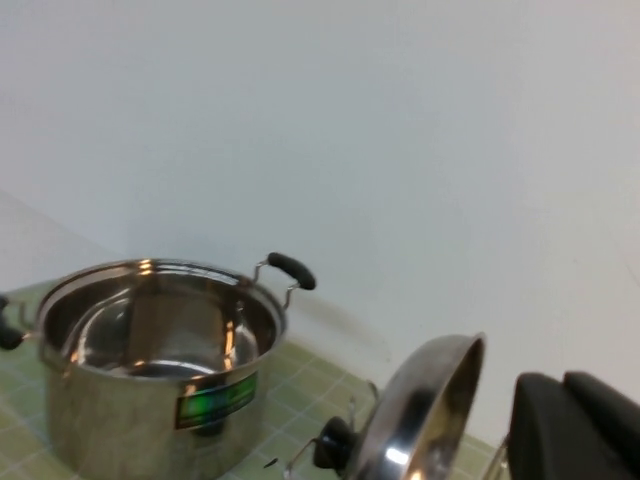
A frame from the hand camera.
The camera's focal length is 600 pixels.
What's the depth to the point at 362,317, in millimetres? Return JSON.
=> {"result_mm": 703}
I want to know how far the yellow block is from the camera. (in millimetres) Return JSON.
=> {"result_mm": null}
